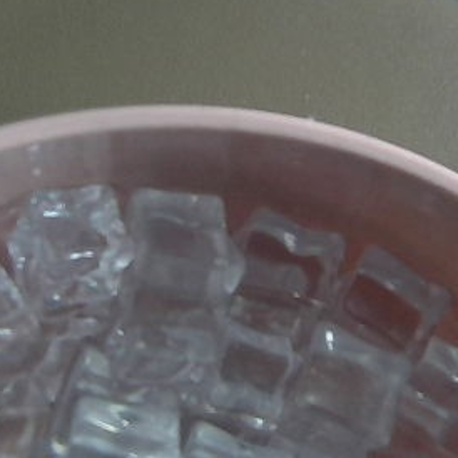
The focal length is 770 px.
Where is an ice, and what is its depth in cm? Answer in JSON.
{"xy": [338, 413], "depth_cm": 16.8}
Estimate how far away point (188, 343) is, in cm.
16.6
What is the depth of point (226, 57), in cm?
21.8
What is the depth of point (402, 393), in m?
0.171
